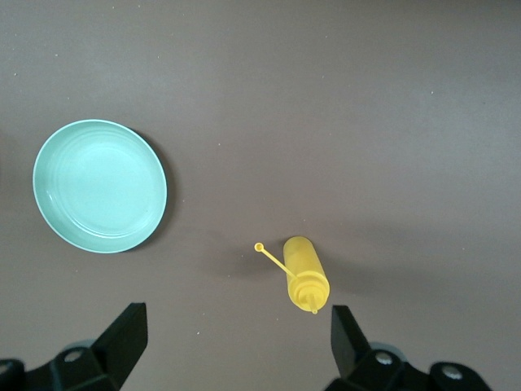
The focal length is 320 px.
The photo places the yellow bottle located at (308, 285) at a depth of 34.4 cm.
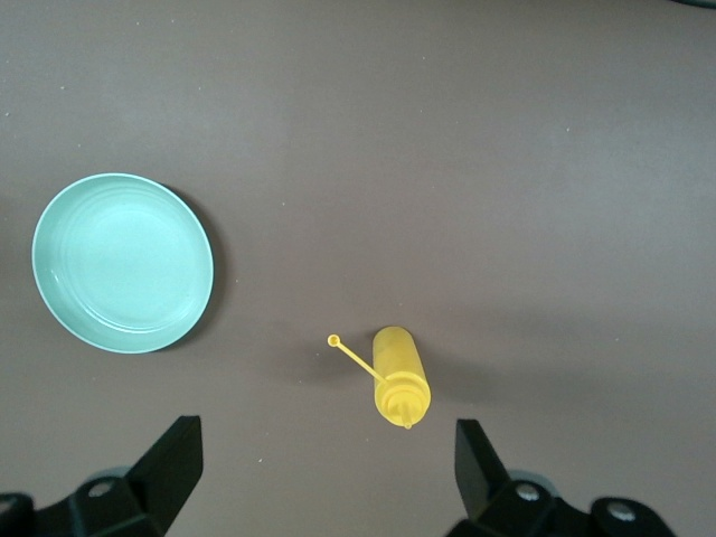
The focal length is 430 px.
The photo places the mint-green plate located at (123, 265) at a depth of 48.7 cm.
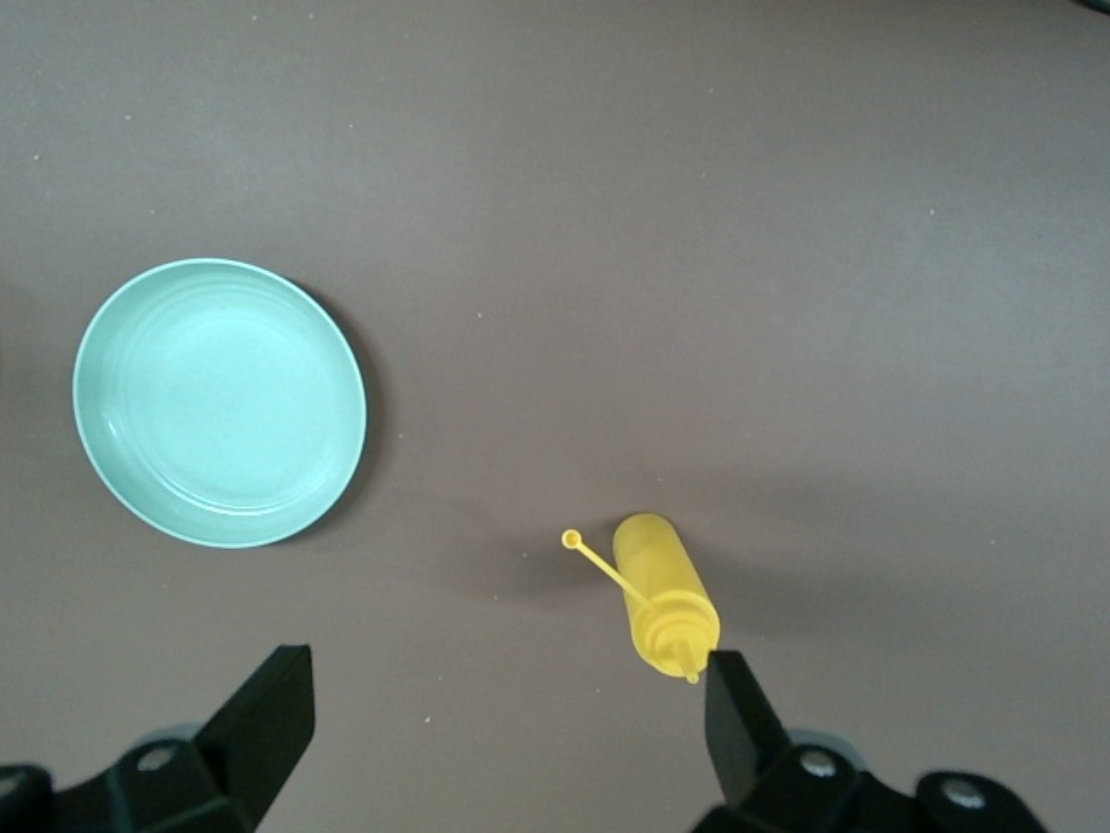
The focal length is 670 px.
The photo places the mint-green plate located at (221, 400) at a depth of 47.1 cm.
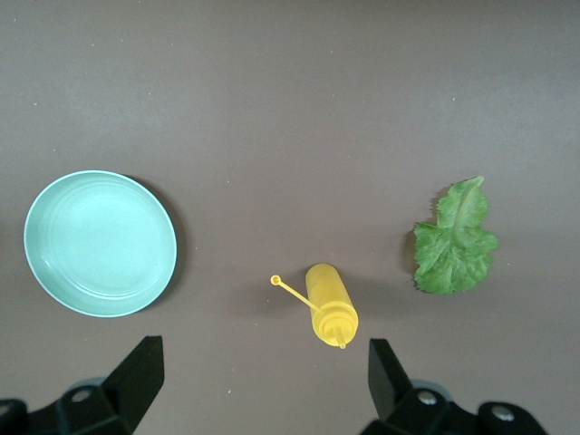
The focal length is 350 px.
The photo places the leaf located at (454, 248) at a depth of 47.6 cm.
